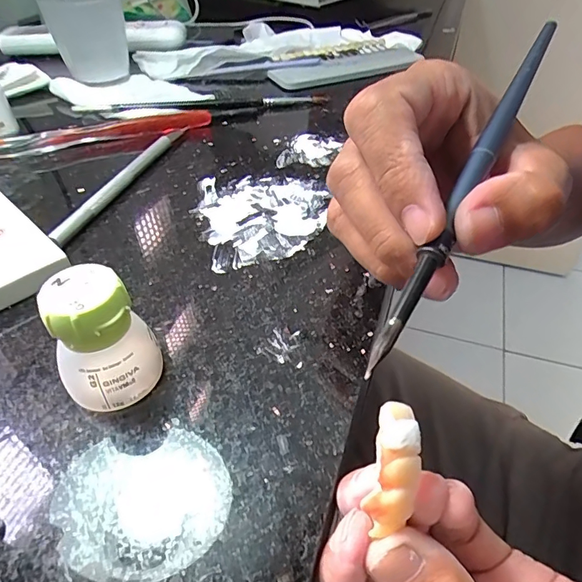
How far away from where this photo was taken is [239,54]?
0.422m

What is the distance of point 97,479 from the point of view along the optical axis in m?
0.135

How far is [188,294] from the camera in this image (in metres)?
0.193

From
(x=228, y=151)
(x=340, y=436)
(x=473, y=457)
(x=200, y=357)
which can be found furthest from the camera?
(x=473, y=457)

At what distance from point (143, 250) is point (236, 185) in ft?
0.238

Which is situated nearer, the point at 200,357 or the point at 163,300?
the point at 200,357

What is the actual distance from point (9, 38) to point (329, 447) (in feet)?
1.716

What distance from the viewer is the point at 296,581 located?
11.5 centimetres

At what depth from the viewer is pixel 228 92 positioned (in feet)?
1.215

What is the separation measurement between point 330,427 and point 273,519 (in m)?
0.034

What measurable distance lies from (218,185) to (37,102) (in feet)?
0.757

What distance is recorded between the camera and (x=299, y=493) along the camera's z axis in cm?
13.2

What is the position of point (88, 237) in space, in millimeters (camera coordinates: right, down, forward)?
(-102, -27, 222)

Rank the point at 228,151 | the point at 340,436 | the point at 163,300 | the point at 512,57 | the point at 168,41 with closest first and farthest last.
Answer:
the point at 340,436 → the point at 163,300 → the point at 228,151 → the point at 168,41 → the point at 512,57

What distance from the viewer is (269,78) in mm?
387

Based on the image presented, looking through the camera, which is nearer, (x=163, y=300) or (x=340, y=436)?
(x=340, y=436)

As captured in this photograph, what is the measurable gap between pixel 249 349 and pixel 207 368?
0.017 m

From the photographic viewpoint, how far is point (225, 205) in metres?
0.244

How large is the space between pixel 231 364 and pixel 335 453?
0.166ft

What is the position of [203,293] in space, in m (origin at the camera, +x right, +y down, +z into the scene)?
(-0.038, 0.001, 0.194)

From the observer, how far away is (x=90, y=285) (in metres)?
0.136

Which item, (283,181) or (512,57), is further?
(512,57)

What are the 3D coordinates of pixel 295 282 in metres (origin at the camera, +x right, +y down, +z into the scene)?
(0.002, -0.004, 0.199)
